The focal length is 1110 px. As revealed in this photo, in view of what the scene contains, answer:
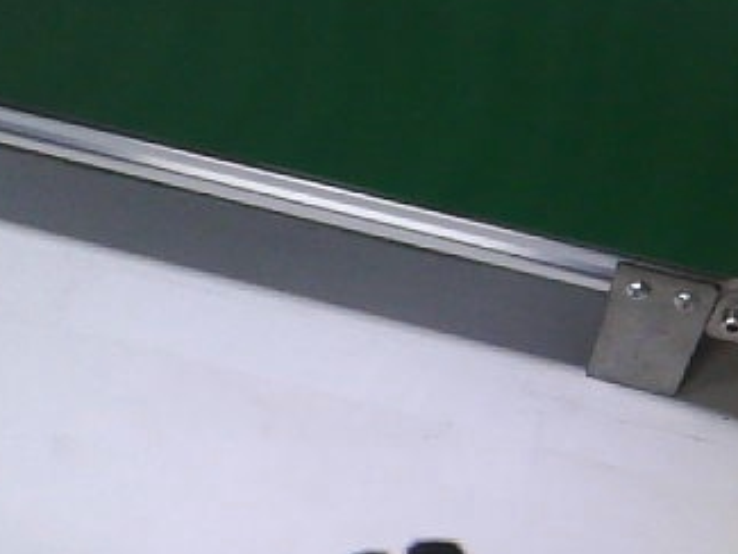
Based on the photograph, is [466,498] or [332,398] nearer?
[466,498]

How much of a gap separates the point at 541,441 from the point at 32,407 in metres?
0.186

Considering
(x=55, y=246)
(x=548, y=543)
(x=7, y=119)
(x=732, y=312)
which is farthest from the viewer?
(x=55, y=246)

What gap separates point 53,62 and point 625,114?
206 millimetres

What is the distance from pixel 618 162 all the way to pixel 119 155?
0.175 metres

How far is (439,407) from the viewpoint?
0.407 m

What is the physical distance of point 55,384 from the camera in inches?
16.44

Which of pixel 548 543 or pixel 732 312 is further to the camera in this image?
pixel 548 543

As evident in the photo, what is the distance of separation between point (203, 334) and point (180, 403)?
30mm

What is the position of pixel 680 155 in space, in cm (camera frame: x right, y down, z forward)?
(10.7, -4.2, 38.2)

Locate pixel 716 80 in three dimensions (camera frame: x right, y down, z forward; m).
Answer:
(0.125, -0.071, 0.402)

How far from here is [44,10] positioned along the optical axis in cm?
42.8

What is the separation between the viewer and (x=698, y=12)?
1.388 ft

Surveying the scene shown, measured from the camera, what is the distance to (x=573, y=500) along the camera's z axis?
38.4 cm

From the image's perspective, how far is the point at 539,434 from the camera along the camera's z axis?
39.9cm

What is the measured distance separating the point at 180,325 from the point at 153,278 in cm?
2.6

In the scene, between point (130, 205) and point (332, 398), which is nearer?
point (332, 398)

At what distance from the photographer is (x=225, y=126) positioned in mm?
393

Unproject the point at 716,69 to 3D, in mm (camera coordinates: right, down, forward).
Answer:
(127, -75, 406)

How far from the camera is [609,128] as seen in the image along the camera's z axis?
0.390m

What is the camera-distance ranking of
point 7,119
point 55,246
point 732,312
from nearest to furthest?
point 732,312
point 7,119
point 55,246

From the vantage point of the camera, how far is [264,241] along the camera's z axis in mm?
454

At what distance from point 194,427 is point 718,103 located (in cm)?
22.2
